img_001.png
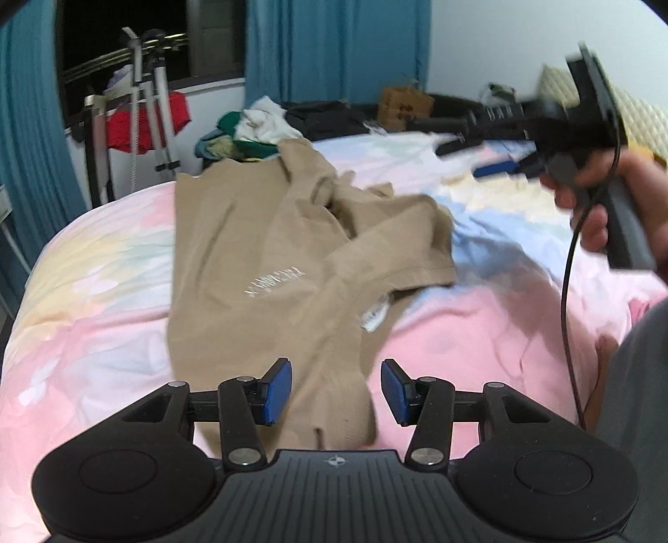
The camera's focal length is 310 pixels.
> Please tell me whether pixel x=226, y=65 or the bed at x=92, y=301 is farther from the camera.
Pixel x=226, y=65
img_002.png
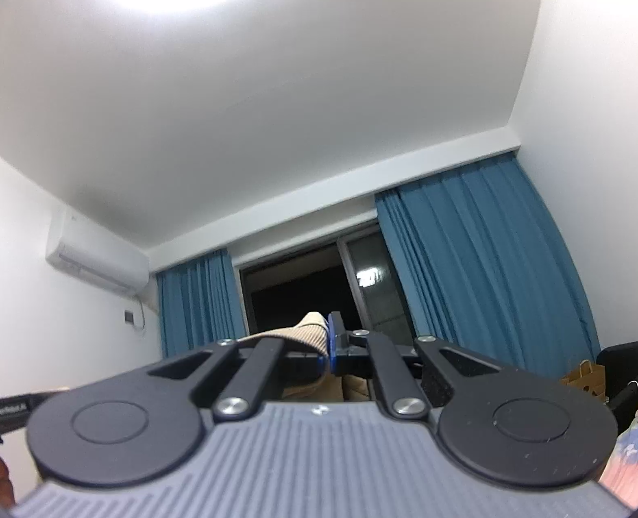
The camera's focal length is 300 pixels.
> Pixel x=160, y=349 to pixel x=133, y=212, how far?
About 110.8 cm
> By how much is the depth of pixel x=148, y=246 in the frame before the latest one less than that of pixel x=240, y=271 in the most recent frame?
199.5 cm
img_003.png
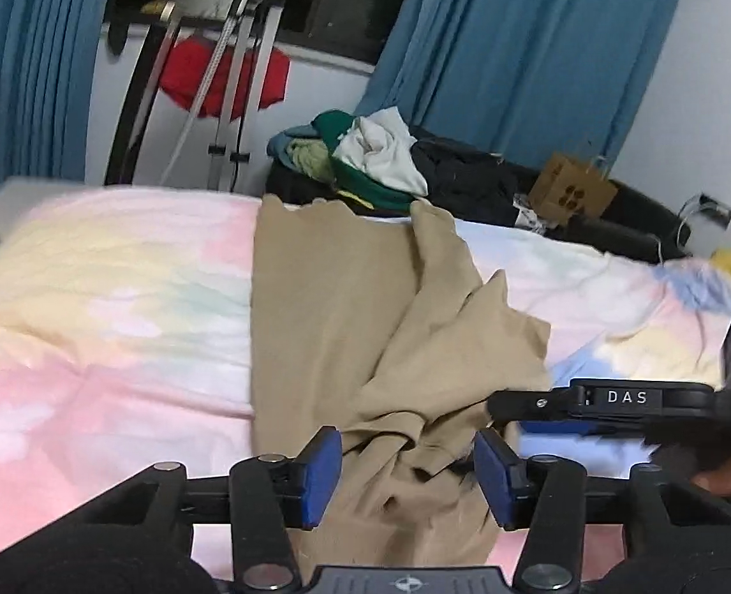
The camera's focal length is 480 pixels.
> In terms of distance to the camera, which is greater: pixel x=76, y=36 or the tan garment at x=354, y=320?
Pixel x=76, y=36
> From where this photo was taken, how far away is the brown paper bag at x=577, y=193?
About 189.0 cm
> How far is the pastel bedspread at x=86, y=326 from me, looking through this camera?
About 37.8 cm
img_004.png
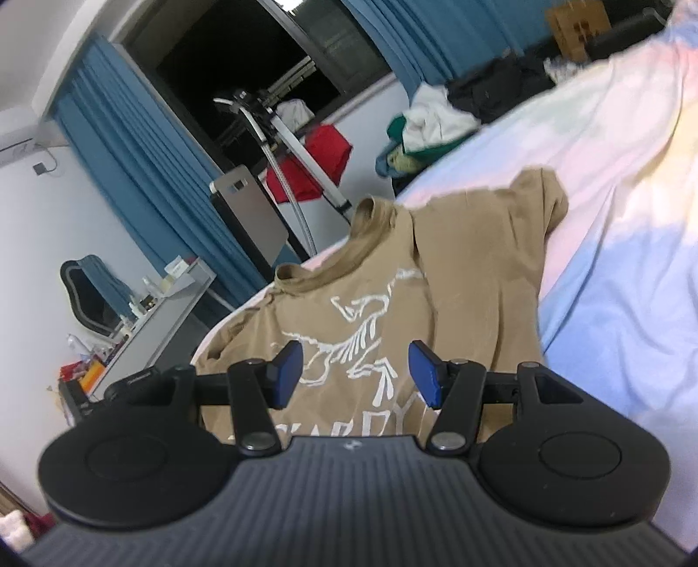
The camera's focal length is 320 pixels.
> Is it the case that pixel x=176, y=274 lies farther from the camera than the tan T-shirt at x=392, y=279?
Yes
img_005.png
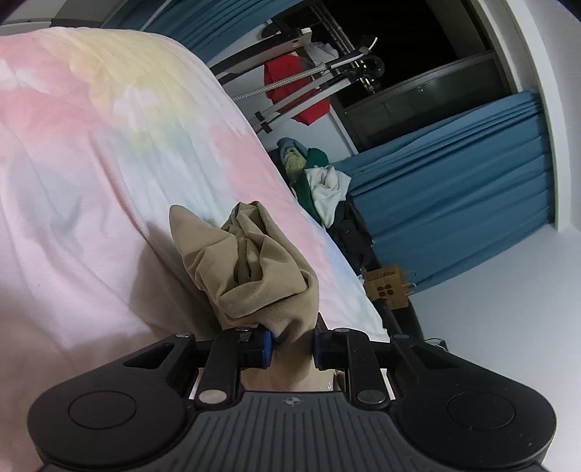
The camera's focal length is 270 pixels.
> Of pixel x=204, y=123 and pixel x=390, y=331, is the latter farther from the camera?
Yes
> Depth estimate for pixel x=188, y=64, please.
About 36.5 cm
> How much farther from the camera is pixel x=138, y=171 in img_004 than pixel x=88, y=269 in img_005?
146.1 cm
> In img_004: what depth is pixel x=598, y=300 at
About 17.2 cm
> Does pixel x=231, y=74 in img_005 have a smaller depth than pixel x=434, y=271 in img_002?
Yes
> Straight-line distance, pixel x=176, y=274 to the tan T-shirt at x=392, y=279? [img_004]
About 170.6 cm
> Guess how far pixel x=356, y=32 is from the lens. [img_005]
About 140.2 cm
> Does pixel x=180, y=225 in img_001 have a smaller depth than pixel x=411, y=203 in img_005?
Yes
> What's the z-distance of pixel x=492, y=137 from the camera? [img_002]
About 188.6 cm
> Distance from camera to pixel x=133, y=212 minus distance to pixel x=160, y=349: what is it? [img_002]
About -28.8 cm
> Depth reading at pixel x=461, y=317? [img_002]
About 171.4 cm
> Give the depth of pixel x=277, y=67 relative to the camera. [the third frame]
About 129.7 cm
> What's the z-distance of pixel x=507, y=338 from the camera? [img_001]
About 27.6 cm
